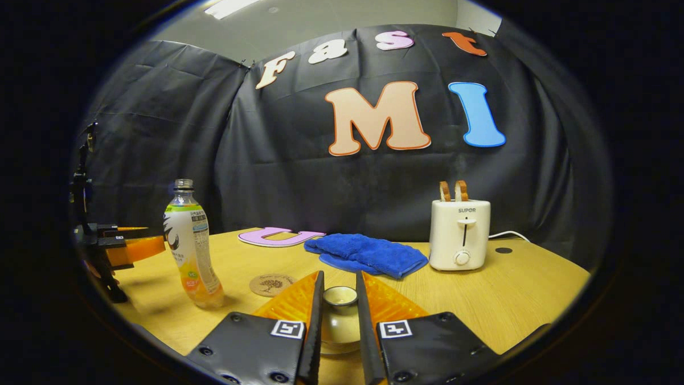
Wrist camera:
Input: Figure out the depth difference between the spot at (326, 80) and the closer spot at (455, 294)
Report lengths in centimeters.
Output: 48.0 centimeters
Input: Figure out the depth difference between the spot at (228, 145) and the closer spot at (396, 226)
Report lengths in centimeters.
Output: 27.6 centimeters
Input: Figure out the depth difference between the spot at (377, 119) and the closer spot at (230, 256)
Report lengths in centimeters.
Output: 17.6 centimeters
